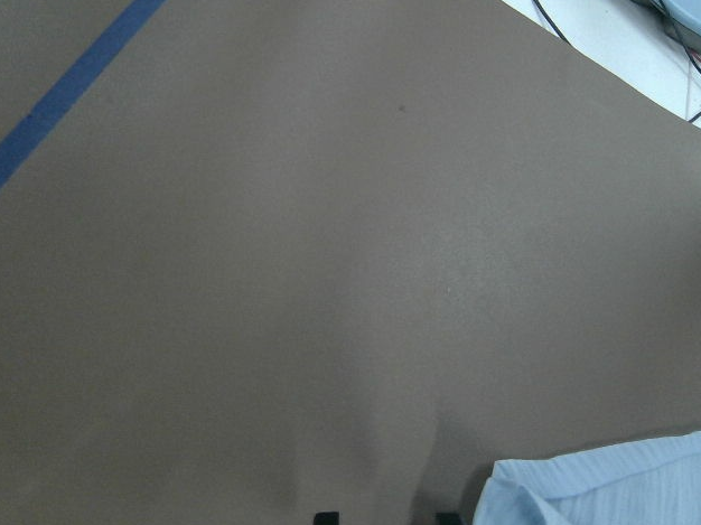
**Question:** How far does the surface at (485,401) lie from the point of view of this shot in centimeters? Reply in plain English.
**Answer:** Somewhere near 21.5 cm.

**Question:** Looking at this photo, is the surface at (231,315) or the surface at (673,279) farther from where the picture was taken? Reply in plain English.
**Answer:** It's the surface at (673,279).

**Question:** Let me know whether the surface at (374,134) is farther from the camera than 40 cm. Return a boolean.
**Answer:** False

